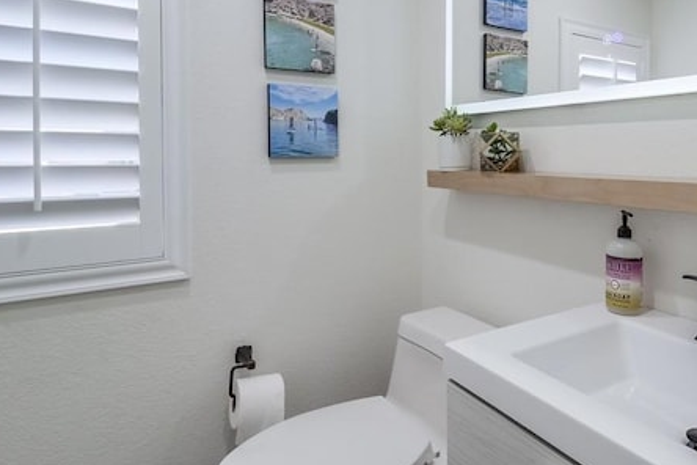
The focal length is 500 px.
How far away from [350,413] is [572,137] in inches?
37.5

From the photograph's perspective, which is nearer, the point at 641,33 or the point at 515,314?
the point at 641,33

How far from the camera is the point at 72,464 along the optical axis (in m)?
1.38

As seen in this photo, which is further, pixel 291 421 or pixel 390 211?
pixel 390 211

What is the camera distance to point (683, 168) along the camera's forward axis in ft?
3.11

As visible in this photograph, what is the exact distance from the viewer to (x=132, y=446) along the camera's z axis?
1.44m

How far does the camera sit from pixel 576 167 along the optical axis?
1.19 meters

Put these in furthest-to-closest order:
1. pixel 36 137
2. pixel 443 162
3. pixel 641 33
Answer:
pixel 443 162
pixel 36 137
pixel 641 33

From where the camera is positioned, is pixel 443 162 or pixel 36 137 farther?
pixel 443 162

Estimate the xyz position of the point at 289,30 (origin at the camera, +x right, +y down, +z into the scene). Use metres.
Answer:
(-0.17, -0.60, 1.52)

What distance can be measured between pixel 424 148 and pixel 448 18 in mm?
437

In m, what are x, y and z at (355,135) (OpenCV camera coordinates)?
(0.03, -0.32, 1.67)

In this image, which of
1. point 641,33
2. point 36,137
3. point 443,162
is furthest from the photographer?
point 443,162

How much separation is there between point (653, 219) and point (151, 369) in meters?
1.33

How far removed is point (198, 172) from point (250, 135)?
18cm

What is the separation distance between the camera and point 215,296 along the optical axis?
151cm

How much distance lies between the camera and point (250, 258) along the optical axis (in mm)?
1546

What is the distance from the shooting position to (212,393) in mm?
1525

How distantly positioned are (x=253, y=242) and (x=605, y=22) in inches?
43.9

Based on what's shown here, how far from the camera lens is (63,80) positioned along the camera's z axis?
1.29m

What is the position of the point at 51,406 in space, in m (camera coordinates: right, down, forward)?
(-0.73, 0.43, 1.35)

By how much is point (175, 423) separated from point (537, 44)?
4.81 feet

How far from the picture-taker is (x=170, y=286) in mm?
1453
